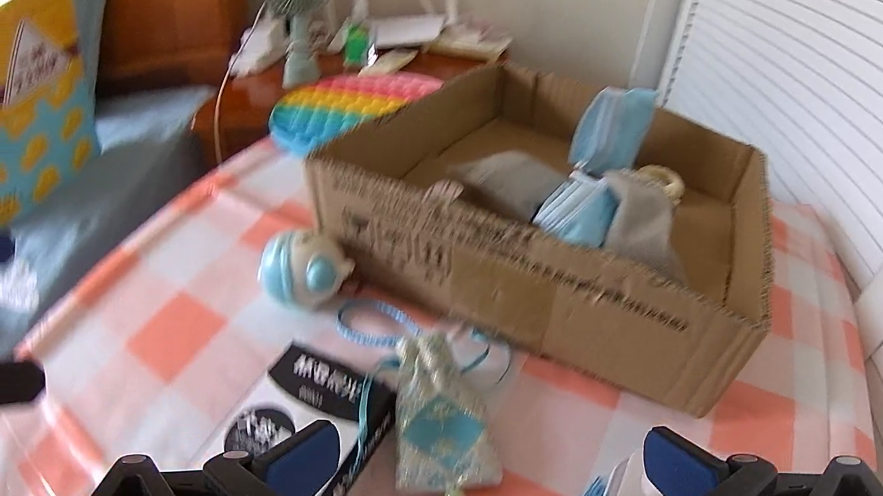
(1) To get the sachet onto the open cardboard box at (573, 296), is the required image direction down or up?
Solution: up
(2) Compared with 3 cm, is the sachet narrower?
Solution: Nope.
